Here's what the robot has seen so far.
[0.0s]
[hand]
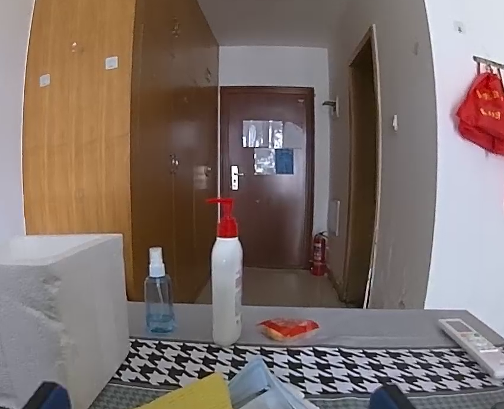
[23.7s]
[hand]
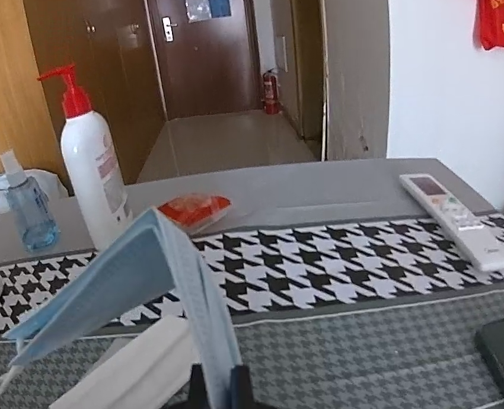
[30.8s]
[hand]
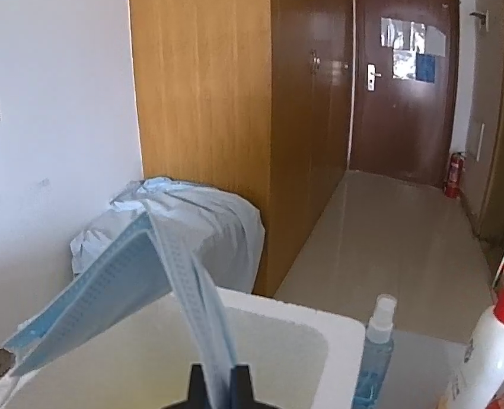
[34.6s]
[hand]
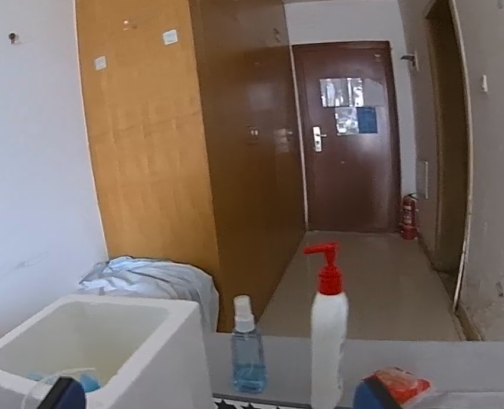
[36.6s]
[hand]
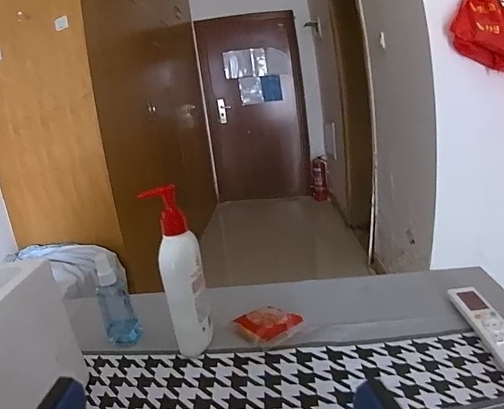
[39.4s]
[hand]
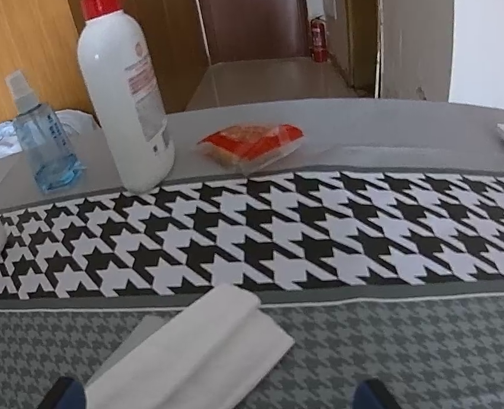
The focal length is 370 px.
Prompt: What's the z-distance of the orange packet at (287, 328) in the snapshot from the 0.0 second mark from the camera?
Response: 488mm

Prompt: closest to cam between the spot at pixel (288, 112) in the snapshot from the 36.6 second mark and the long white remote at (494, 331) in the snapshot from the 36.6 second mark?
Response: the long white remote at (494, 331) in the snapshot from the 36.6 second mark

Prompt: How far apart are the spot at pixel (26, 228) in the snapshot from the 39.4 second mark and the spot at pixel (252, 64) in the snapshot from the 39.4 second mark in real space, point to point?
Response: 3435mm

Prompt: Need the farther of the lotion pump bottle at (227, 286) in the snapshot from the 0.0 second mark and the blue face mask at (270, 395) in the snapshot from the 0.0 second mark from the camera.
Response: the lotion pump bottle

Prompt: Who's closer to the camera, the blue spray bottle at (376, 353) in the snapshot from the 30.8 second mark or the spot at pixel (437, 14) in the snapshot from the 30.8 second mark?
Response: the blue spray bottle at (376, 353) in the snapshot from the 30.8 second mark

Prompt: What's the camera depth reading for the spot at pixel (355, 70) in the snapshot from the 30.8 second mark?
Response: 3378mm

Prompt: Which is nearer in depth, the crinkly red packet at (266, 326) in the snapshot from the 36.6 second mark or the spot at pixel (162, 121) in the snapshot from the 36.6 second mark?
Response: the crinkly red packet at (266, 326) in the snapshot from the 36.6 second mark

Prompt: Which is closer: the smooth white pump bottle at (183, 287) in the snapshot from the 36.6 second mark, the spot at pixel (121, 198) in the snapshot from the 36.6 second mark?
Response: the smooth white pump bottle at (183, 287) in the snapshot from the 36.6 second mark

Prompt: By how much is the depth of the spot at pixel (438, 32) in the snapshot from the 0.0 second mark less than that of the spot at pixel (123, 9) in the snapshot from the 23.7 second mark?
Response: 1147mm

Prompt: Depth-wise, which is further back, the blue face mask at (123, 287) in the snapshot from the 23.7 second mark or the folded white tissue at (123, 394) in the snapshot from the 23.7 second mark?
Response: the folded white tissue

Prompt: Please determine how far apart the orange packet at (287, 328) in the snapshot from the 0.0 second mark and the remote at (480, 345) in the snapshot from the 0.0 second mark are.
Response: 293mm

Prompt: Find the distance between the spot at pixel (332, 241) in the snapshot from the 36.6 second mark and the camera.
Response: 2670mm

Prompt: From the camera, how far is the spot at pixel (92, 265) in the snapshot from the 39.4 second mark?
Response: 228mm

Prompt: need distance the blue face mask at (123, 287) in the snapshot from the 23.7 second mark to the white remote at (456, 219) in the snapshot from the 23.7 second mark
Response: 339mm

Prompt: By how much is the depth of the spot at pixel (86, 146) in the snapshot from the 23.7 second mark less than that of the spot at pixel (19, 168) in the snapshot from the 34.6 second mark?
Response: 872mm

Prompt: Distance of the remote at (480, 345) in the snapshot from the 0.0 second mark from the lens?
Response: 421mm

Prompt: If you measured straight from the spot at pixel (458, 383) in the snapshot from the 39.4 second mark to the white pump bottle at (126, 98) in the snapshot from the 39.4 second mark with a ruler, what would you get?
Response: 270mm

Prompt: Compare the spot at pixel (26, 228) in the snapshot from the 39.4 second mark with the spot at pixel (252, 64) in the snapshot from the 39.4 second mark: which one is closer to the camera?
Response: the spot at pixel (26, 228) in the snapshot from the 39.4 second mark

